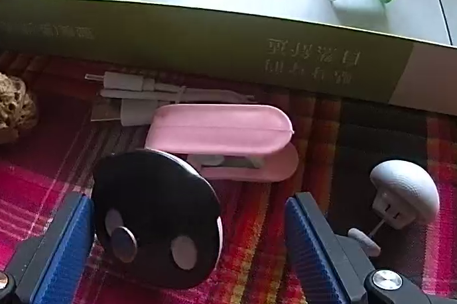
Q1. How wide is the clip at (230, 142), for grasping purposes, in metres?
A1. Roughly 0.024 metres.

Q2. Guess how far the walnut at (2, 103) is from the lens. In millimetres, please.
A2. I'd estimate 140 millimetres.

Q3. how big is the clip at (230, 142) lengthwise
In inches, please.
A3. Somewhere around 1.8 inches.

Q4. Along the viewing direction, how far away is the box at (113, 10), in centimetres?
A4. About 14.8 centimetres from the camera.

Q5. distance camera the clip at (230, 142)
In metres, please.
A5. Estimated at 0.120 metres.

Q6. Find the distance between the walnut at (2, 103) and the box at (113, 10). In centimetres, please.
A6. The distance is about 5.4 centimetres.

